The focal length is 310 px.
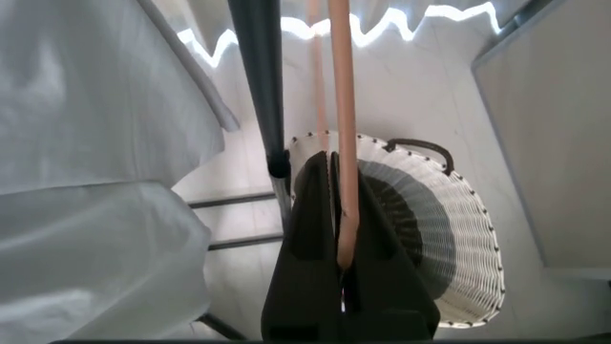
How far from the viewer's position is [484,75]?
3.904 feet

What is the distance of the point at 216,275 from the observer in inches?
39.34

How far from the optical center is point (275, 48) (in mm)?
200

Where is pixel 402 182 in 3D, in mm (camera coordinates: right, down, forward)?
(264, 27, 833)

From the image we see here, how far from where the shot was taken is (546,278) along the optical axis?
1059mm

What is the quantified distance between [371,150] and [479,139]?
27.84 inches

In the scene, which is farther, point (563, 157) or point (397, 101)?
point (397, 101)

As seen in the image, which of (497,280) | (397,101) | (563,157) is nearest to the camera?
(497,280)

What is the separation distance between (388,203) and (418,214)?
10.4 cm

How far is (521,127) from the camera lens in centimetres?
106.7

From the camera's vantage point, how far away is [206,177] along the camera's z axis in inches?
41.74

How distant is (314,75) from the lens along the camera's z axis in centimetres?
115.1

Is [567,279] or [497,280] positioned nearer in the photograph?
[497,280]

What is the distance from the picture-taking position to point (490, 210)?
110.7 cm

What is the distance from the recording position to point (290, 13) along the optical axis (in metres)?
1.132

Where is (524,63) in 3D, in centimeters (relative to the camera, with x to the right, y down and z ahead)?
(73.9, -36.3, 102.6)

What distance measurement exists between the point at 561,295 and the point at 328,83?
3.617 ft

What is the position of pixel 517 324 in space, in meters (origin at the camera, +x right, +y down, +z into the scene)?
(0.718, 0.513, 1.025)

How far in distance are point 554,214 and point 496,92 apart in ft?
1.549

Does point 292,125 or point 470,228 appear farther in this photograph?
point 292,125

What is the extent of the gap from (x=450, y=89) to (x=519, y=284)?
29.45 inches

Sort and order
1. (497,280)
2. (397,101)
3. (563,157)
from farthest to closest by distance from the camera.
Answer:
(397,101) > (563,157) > (497,280)

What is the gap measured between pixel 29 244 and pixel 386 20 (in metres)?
1.292
